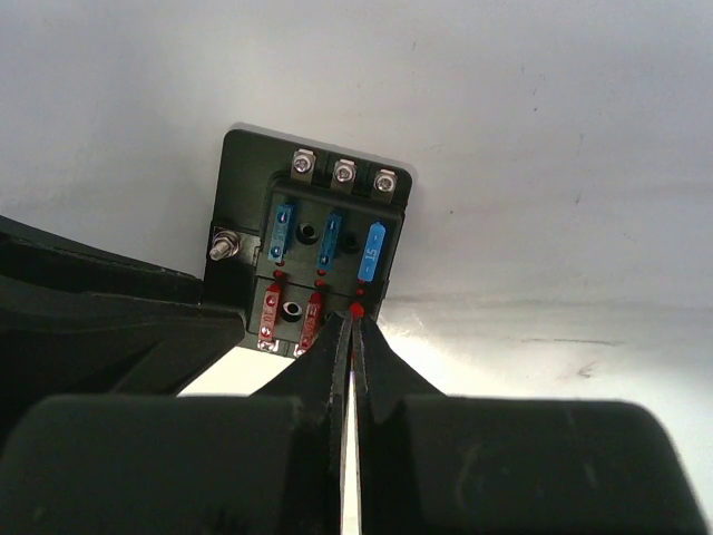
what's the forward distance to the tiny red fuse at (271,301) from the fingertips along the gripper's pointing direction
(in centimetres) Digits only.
1.7

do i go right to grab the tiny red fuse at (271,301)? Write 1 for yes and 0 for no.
0

